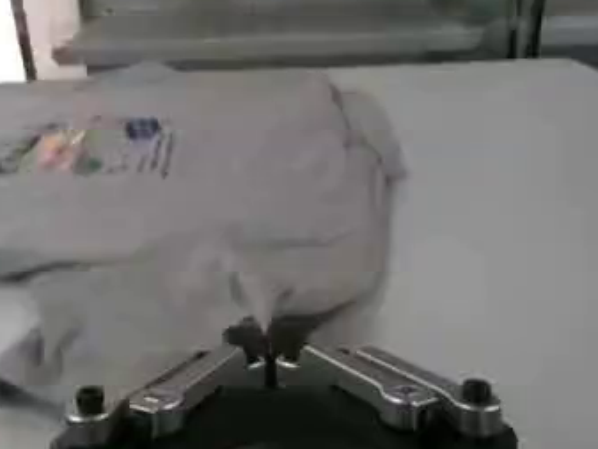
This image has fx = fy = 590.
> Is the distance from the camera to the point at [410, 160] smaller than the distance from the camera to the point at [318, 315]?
Nope.
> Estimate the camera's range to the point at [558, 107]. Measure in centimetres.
57.3 centimetres.
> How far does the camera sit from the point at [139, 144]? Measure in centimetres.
49.3 centimetres.
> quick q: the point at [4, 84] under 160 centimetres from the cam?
Yep.
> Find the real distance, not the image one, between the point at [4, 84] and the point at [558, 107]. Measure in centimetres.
61.1 centimetres.
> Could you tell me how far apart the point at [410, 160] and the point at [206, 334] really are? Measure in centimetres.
24.8 centimetres.
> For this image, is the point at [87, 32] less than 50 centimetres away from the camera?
Nope.
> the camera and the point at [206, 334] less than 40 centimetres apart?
Yep.
